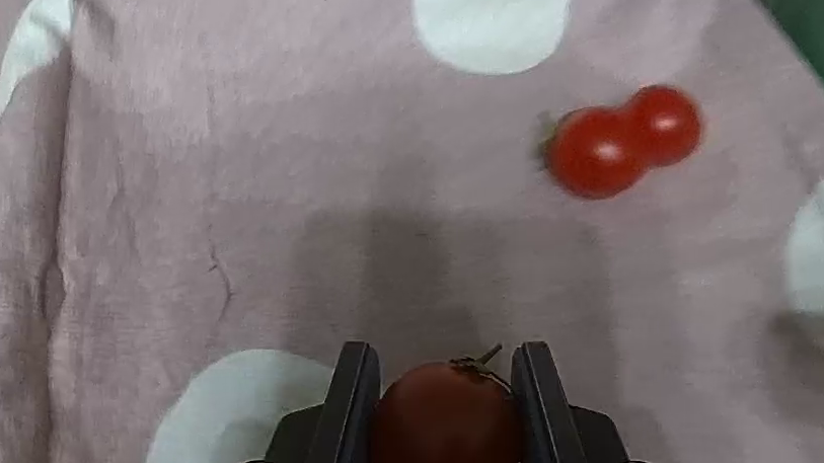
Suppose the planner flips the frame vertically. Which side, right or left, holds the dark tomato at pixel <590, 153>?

right

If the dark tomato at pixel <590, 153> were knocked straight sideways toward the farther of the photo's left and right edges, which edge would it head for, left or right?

left

